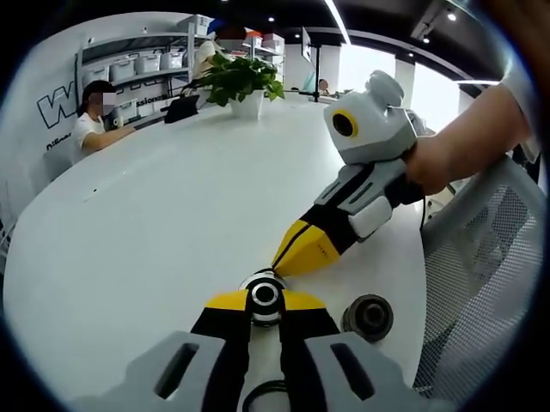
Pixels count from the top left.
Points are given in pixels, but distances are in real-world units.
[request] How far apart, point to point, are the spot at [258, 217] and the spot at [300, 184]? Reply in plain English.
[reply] A straight line from the spot at [258, 217] to the spot at [300, 184] would be 9.9 centimeters long.
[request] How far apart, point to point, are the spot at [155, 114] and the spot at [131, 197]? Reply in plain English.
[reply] A straight line from the spot at [155, 114] to the spot at [131, 197] would be 205.0 centimeters long.
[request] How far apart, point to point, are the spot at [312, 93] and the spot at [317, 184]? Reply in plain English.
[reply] A straight line from the spot at [312, 93] to the spot at [317, 184] would be 180.1 centimeters long.
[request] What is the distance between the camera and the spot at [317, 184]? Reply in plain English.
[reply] The estimated depth of the spot at [317, 184] from the camera is 28.0 centimeters.
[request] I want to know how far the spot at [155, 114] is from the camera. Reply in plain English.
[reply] The spot at [155, 114] is at a depth of 158.3 centimeters.
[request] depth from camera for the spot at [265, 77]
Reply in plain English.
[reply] The spot at [265, 77] is at a depth of 56.8 centimeters.
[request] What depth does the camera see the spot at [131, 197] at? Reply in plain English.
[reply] Seen from the camera, the spot at [131, 197] lies at a depth of 25.1 centimeters.
